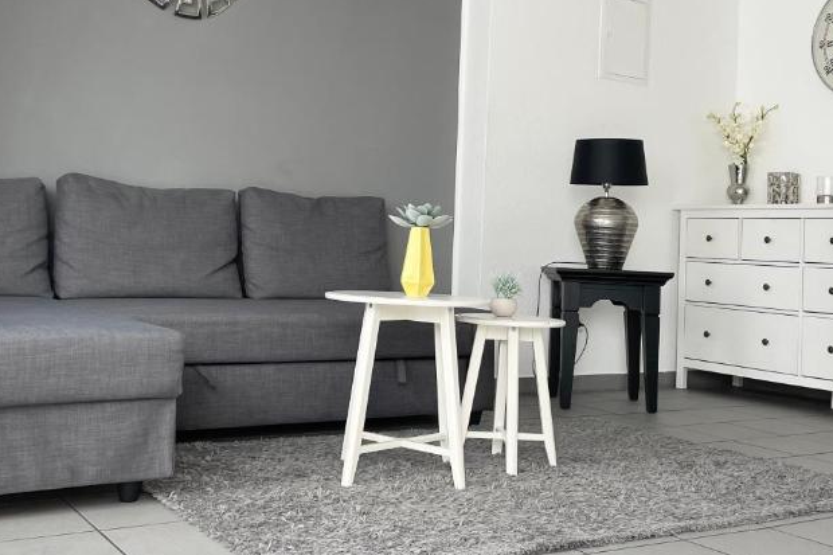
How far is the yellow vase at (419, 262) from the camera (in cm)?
328.3
